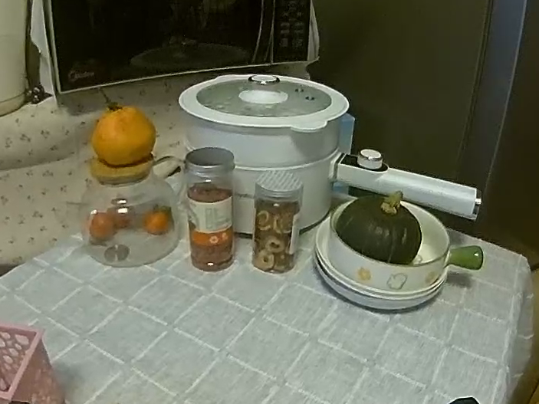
Query: Tap the green squash on its left side, camera view. Does the green squash end up farther or closer, relative to the white cooker?
A. closer
B. farther
Result: B
Query: If a bug swapped left and right in a detector, which object would it wrongly call the right one, the green squash or the white cooker?
A. the green squash
B. the white cooker
Result: B
